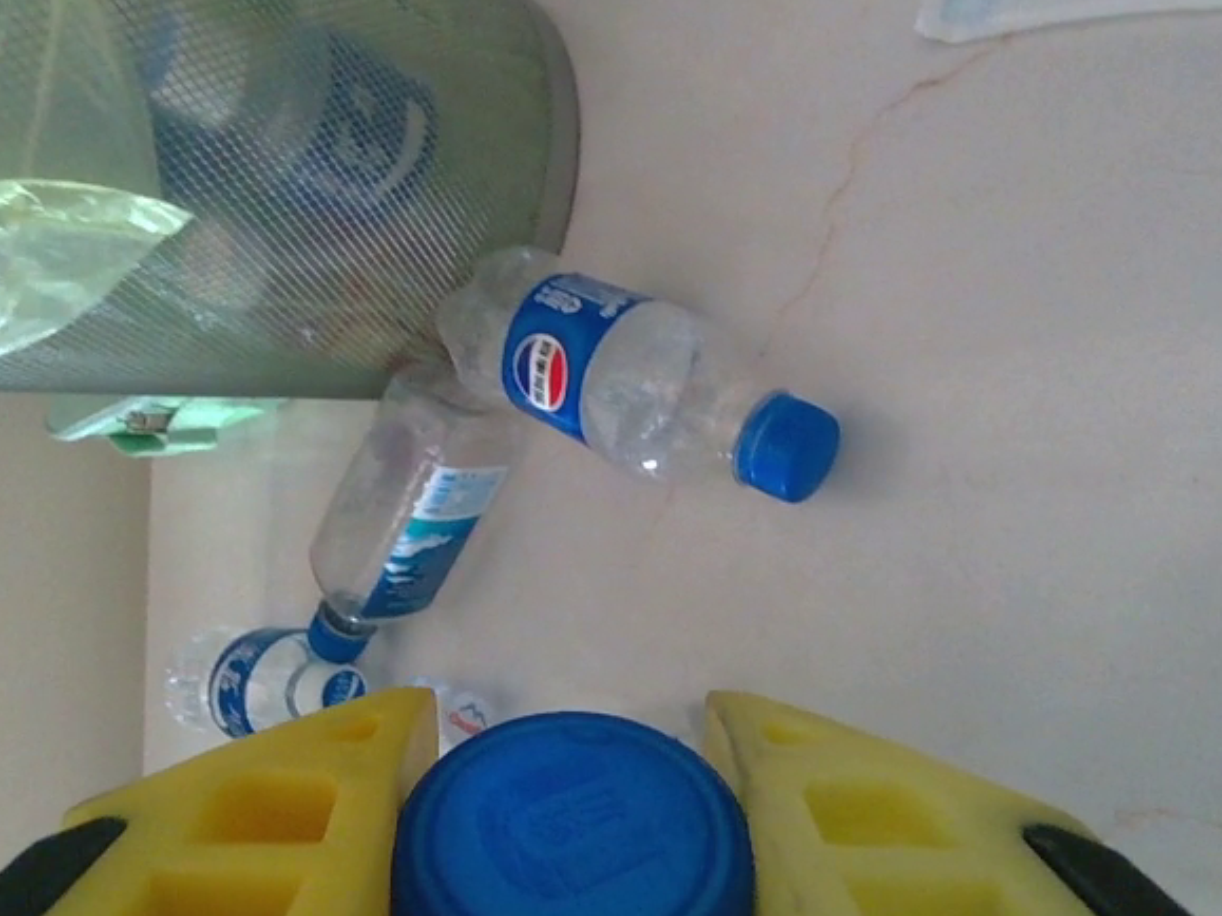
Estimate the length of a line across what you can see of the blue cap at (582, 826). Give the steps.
Physical size: about 2.8 cm
Endpoints: (399, 826), (746, 826)
Apparent size = 746 - 399 = 347 px
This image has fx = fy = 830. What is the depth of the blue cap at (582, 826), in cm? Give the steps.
Depth = focal length * physical size / apparent size = 830 * 2.8 / 347 = 6.7 cm
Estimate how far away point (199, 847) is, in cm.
6.1
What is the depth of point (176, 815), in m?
0.064
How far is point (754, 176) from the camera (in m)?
0.294
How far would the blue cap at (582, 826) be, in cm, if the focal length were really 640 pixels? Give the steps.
Depth = focal length * physical size / apparent size = 640 * 2.8 / 347 = 5.2 cm
